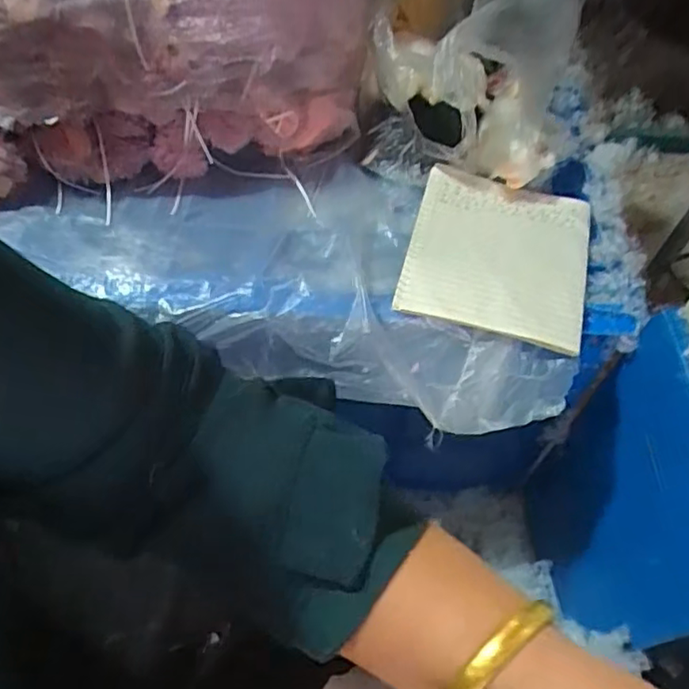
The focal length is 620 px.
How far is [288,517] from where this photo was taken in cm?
26.5

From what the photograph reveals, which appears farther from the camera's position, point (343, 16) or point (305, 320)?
point (343, 16)

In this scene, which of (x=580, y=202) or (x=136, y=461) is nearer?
(x=136, y=461)

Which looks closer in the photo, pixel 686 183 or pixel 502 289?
pixel 502 289

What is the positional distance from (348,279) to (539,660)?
1.362ft

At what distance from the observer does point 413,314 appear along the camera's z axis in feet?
1.919

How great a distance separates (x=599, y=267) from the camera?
0.630 meters

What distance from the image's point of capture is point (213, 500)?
0.898ft

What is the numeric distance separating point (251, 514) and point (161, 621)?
0.205 m

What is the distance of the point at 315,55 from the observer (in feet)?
1.981

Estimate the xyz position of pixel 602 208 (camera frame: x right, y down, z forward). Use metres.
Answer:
(0.270, -0.144, 0.660)

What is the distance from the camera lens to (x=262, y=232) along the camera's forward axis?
633 mm

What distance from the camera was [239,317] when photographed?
0.579 m

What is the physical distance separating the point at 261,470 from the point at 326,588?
56 millimetres

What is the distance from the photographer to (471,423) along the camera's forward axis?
590mm

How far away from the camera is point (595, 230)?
2.126 ft

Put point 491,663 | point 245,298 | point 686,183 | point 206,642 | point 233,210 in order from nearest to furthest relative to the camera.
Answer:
point 491,663 → point 206,642 → point 245,298 → point 233,210 → point 686,183

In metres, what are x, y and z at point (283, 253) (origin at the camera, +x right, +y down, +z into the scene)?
(-0.063, -0.093, 0.621)

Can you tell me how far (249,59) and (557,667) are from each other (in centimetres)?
54.5

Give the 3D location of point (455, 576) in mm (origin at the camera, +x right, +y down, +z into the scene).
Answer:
(44, 92, 253)

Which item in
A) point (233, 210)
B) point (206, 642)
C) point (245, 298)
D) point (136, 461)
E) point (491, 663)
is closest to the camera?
point (491, 663)

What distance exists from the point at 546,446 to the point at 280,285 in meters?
0.439

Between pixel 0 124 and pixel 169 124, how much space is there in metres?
0.163
